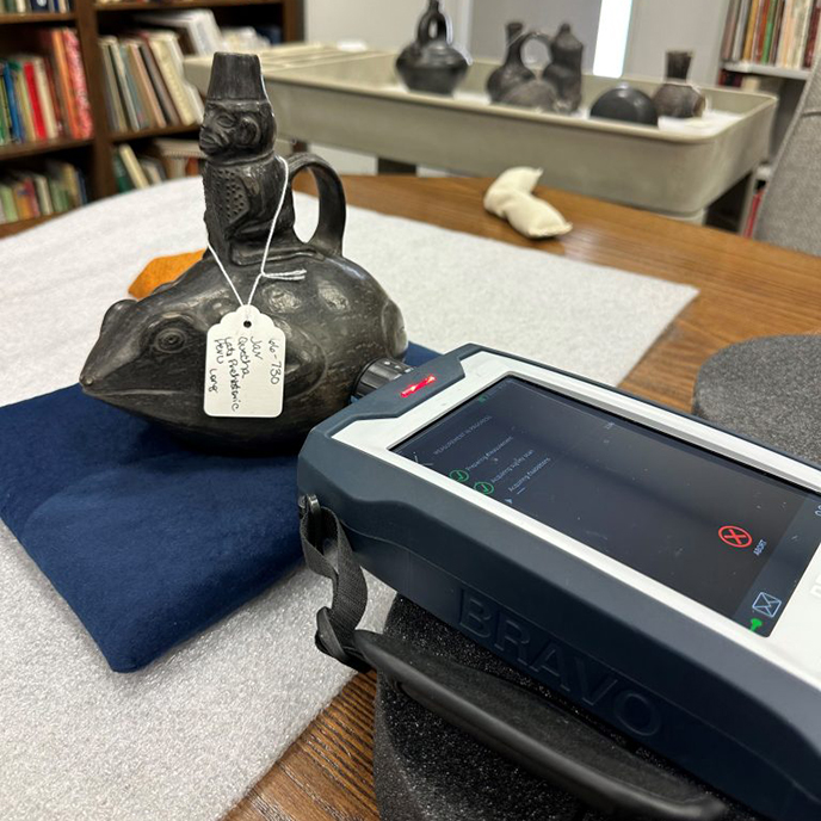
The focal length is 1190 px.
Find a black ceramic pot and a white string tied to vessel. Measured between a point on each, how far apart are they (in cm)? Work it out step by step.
Black ceramic pot: at (288, 290), depth: about 61.8 cm
White string tied to vessel: at (265, 253), depth: about 62.0 cm
Offset across the image: about 2.3 cm
Depth offset = 62.0 - 61.8 = 0.2 cm
Straight-line distance = sqrt(offset across the image^2 + depth offset^2) = sqrt(2.3^2 + 0.2^2) = 2.3 cm
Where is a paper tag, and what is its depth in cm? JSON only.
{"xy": [245, 365], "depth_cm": 60.3}
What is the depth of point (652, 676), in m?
0.475
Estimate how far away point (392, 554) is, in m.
0.522
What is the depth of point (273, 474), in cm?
62.6
